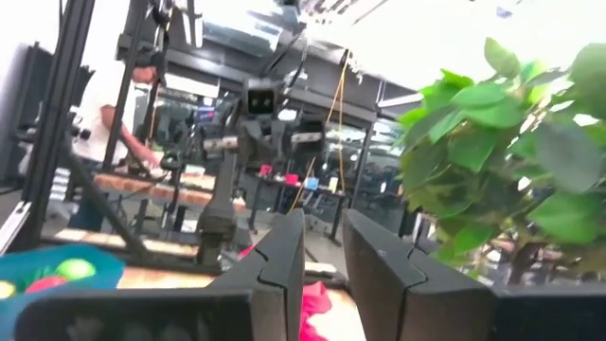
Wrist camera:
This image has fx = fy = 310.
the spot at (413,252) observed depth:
7.3 centimetres
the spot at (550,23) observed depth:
279.7 centimetres
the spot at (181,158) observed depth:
158.8 centimetres
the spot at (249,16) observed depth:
352.7 centimetres
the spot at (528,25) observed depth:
290.8 centimetres
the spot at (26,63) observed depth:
336.0 centimetres
